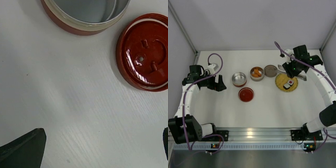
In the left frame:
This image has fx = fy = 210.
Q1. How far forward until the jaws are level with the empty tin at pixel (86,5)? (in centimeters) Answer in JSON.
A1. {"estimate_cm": 20.9}

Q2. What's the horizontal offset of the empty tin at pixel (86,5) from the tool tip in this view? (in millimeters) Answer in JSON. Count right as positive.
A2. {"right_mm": -23}

